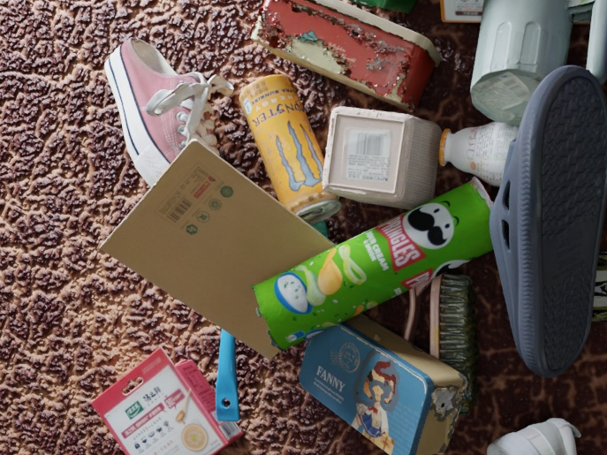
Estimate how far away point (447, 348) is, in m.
0.757
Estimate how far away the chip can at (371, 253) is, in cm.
75.5
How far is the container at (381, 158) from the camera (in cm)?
76.7
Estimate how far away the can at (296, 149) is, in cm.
80.9
